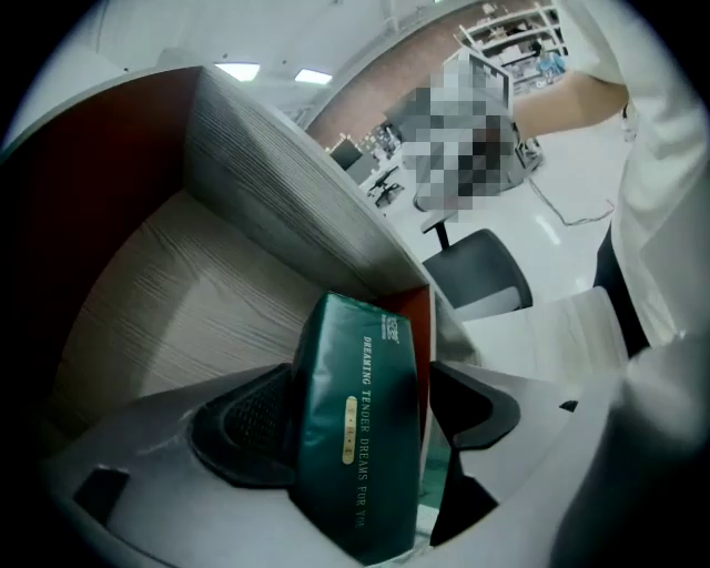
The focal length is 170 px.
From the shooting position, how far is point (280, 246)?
0.563 feet

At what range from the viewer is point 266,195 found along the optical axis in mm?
123

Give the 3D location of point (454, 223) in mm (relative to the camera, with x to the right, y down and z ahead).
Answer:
(1032, -647, 1592)

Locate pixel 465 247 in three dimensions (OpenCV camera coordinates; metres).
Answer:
(0.567, -0.190, 0.786)

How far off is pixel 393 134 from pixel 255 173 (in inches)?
88.62

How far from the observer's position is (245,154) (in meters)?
0.10

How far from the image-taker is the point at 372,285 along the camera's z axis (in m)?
0.20

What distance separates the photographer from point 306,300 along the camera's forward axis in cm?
20.5

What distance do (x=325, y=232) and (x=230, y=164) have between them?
0.10m

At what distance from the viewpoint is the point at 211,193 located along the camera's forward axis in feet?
0.40

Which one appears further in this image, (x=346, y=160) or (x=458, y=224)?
(x=346, y=160)

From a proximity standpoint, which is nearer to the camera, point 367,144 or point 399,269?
point 399,269

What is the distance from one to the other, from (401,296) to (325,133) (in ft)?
17.77

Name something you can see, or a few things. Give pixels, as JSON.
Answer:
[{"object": "pack", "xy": [358, 455]}, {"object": "shelf", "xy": [166, 311]}]

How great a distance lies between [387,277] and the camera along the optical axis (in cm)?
18.2

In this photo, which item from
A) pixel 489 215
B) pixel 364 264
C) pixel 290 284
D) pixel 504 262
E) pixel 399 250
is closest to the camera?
pixel 399 250

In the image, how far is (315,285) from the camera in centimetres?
21.8

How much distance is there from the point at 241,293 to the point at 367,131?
5.23 meters
